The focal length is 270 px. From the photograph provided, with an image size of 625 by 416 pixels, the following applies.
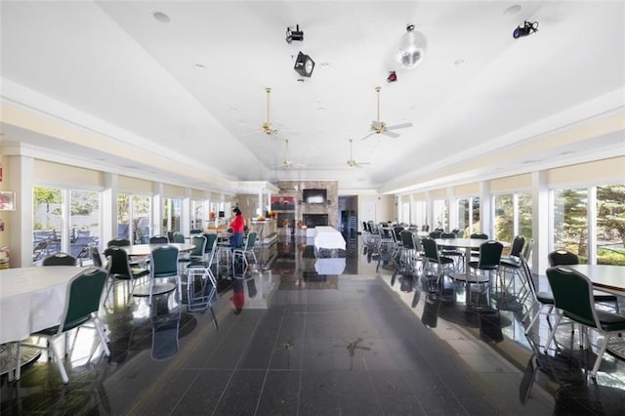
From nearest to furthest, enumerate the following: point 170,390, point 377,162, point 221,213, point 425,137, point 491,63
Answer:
point 170,390 < point 491,63 < point 425,137 < point 377,162 < point 221,213

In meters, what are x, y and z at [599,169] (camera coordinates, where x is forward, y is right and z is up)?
(5.09, 5.37, 0.72)

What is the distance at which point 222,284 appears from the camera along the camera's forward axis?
508 cm

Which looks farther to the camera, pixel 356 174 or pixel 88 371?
pixel 356 174

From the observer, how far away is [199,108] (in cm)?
535

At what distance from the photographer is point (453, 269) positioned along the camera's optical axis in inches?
245

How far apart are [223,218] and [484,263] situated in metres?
10.7

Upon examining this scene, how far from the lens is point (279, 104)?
5.14 m

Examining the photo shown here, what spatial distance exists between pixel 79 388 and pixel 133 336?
2.88 feet

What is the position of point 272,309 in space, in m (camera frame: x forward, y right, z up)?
(3.86, -0.56, -1.44)

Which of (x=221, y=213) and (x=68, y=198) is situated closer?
(x=68, y=198)

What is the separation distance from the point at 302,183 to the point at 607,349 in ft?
40.9

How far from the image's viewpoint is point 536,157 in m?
5.30

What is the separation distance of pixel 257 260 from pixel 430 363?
18.7 feet

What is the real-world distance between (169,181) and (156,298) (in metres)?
5.57

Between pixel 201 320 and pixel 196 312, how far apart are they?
31 cm

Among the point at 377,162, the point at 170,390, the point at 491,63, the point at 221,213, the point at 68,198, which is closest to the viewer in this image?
the point at 170,390

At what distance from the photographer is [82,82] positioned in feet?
12.0

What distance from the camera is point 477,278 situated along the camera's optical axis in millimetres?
4914

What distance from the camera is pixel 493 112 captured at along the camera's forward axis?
5.00 meters

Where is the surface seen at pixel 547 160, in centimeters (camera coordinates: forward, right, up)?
(575, 497, 100)

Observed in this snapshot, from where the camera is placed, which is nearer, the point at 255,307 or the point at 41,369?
the point at 41,369

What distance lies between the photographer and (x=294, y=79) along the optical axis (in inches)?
163
